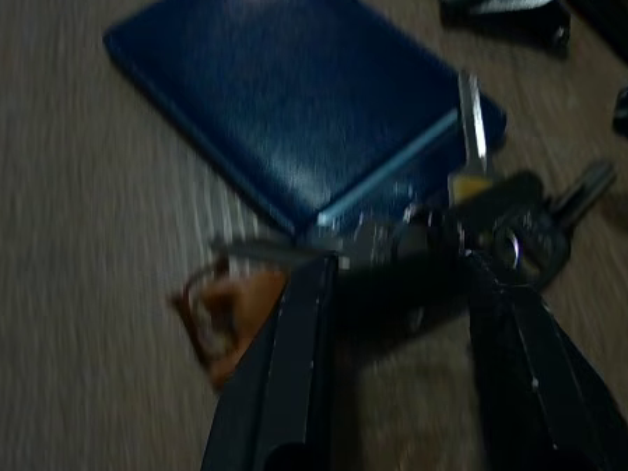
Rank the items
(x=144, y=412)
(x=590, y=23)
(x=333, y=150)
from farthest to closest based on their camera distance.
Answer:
(x=590, y=23)
(x=333, y=150)
(x=144, y=412)

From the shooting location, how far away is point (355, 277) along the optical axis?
0.13 m

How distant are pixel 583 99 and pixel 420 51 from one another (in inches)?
2.12

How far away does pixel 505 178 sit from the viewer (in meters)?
0.15

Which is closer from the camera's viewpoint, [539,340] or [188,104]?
[539,340]

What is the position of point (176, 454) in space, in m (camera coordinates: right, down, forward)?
(-0.030, 0.049, 0.128)

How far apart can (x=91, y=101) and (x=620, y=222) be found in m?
0.16

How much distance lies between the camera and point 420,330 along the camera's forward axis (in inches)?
5.33

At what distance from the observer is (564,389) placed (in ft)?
0.23

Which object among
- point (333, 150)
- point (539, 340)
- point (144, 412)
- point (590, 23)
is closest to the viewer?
point (539, 340)

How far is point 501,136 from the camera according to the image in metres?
0.16

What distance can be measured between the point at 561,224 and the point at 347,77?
0.07 metres

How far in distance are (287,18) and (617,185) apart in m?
0.11

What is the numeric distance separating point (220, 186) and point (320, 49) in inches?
2.13

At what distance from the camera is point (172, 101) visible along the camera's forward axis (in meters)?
0.16

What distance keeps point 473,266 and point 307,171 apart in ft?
0.20

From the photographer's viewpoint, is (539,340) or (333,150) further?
(333,150)

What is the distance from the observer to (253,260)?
0.14 metres

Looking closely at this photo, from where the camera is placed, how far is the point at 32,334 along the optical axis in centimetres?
14.1

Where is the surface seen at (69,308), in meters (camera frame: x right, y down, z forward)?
(-0.060, 0.018, 0.143)

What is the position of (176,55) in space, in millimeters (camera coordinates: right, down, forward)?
(-42, -55, 170)

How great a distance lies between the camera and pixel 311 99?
0.530 ft

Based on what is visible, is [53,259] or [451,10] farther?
[451,10]
